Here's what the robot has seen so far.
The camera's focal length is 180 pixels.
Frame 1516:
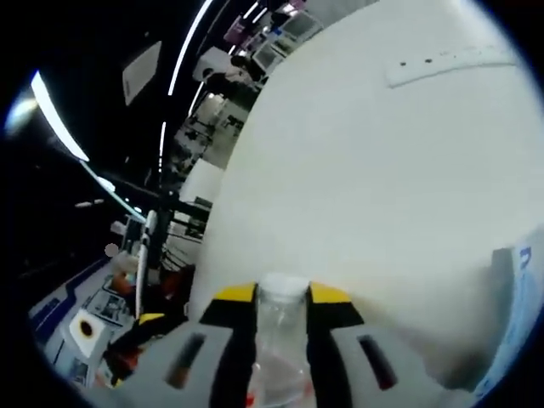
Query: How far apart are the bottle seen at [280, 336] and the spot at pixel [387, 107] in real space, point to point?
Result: ~0.235 m
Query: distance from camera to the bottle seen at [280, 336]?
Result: ~0.131 m
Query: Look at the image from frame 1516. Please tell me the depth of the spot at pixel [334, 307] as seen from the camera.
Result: ~0.080 m
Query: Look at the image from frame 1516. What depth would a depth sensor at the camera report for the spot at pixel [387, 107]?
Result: ~0.127 m
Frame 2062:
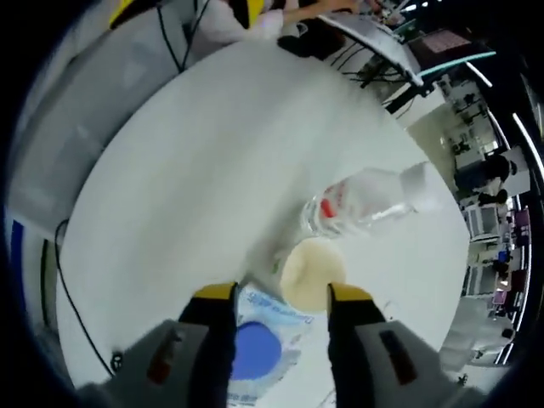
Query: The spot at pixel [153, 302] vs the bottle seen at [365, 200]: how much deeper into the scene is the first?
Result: ~0.040 m
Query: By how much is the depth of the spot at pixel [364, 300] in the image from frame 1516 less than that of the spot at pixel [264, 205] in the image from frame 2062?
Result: 0.136 m
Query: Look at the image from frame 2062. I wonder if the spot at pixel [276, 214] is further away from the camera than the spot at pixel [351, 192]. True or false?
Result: true
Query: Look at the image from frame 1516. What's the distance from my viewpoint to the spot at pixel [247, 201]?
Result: ~0.284 m
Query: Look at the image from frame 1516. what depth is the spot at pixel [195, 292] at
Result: ~0.362 m
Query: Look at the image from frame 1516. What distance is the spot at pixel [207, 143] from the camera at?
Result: ~4.925 m
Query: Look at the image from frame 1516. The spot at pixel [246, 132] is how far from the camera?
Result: ~0.483 m
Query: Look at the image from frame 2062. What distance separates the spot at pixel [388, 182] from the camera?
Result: ~0.111 m
